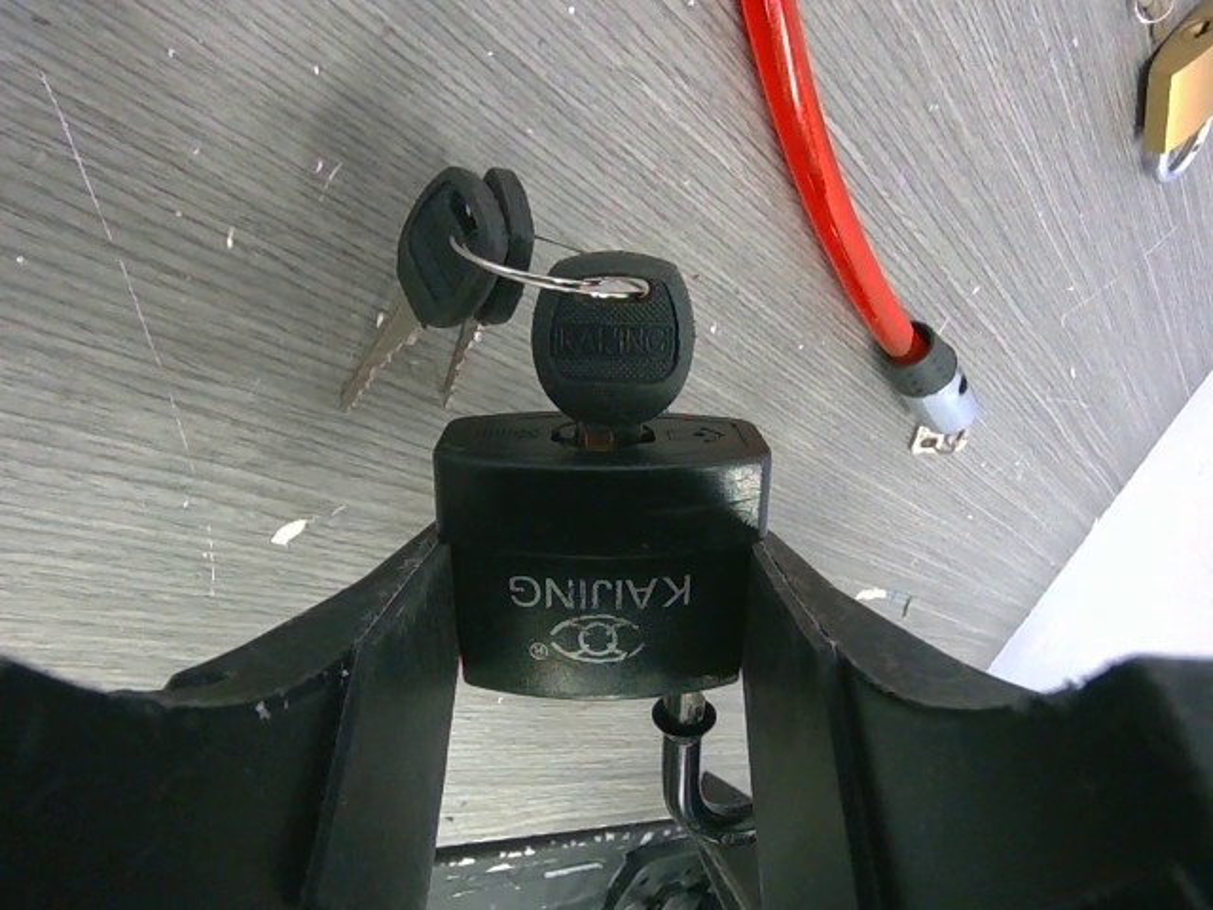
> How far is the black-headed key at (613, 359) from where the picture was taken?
about 11.8 centimeters
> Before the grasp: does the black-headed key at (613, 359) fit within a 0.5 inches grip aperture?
no
